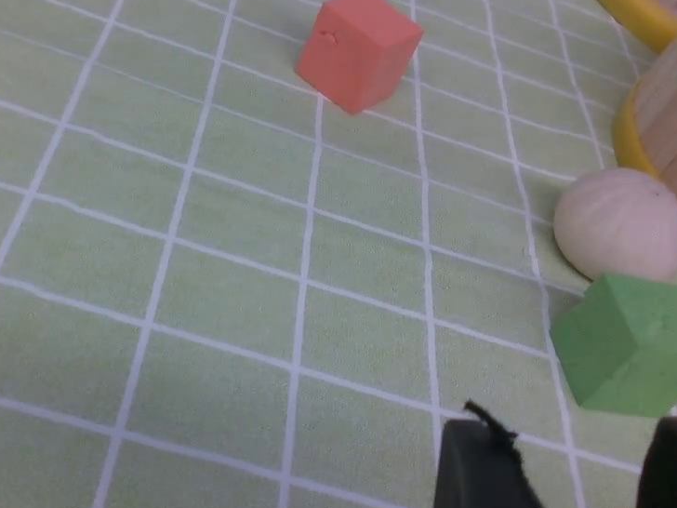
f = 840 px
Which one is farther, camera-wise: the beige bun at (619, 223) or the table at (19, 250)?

The beige bun

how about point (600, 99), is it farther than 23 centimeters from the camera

Yes

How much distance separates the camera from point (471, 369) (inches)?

11.4 inches

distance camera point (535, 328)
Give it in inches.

12.5 inches

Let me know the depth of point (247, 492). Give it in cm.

22.4 centimeters

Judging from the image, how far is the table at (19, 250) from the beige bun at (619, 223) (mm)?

221 millimeters

